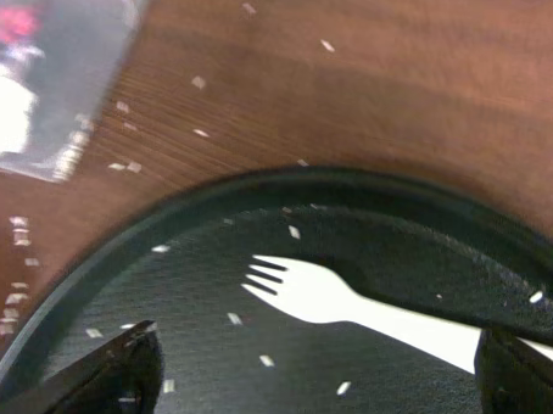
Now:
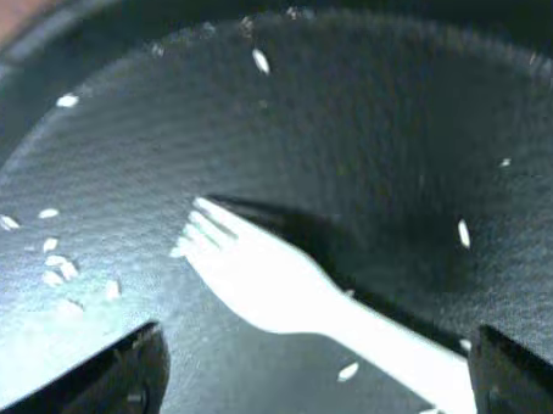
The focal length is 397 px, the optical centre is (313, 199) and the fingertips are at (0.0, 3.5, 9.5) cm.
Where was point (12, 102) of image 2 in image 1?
[133, 247]
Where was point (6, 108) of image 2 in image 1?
[129, 249]
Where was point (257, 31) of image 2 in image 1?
[292, 214]
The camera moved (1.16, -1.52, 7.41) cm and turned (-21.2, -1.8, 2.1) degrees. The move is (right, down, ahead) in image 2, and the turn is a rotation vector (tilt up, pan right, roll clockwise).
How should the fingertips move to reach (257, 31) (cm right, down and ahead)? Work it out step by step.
Same point in image 1: (292, 214)
Lens distortion: small
With the camera's turn undone = (292, 214) rotated by (21.2, 1.8, -2.1) degrees = (302, 63)
Disparity in x = 302 - 257 = 45 px
Pixels from centre = 302 - 313 = -11 px
Depth = (focal length * move right - pixels from centre * move ahead) / disparity = (397 * 1.16 - (-11) * 7.41) / 45 = (460.52 - (-81.51)) / 45 = 542.03 / 45 = 12.0 cm
Right of the camera = (x - centre x) * depth / focal length = (257 - 313) * 12.0 / 397 = -1.7 cm
Down from the camera = (y - centre y) * depth / focal length = (31 - 199) * 12.0 / 397 = -5.1 cm
From the fingertips = (right, down, depth) - fingertips = (-1.7, -5.1, 12.0) - (0.0, 3.5, 9.5) = (-1.7, -8.6, 2.5) cm
Would closing now pinch that exact spot? no
